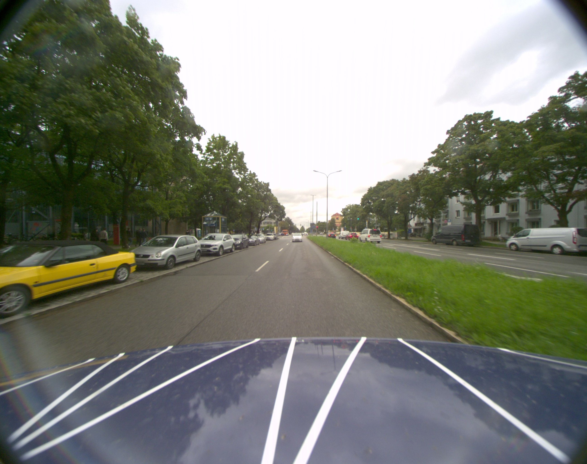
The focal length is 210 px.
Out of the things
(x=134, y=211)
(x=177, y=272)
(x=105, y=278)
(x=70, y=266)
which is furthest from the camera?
(x=134, y=211)

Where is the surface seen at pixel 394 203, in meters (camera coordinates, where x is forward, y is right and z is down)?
(37.79, 18.34, -5.60)

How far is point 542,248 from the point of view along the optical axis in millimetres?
15615

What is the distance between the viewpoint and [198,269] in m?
9.64

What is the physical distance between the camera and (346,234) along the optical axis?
4579 centimetres

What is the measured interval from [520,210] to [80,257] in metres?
43.5

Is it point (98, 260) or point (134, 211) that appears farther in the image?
point (134, 211)

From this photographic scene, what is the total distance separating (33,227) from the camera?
21013 mm

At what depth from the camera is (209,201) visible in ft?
129

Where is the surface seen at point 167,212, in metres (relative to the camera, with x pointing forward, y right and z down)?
(21.74, -13.46, -2.34)

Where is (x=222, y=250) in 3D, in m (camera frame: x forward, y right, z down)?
(14.32, -5.02, 1.10)

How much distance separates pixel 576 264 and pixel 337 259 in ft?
40.0

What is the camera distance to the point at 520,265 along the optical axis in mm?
9899

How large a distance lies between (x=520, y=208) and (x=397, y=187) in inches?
713

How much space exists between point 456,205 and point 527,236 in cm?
2748

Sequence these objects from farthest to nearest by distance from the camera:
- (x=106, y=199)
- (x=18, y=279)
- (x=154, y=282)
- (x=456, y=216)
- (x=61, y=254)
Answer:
(x=456, y=216) > (x=106, y=199) > (x=154, y=282) > (x=61, y=254) > (x=18, y=279)

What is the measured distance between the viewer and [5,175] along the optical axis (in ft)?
34.4

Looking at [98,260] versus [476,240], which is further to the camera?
[476,240]

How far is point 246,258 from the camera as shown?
44.2 ft

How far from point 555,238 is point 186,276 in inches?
947

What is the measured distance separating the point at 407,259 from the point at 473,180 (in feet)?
76.5

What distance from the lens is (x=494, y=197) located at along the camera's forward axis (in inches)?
940

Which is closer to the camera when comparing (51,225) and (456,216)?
(51,225)
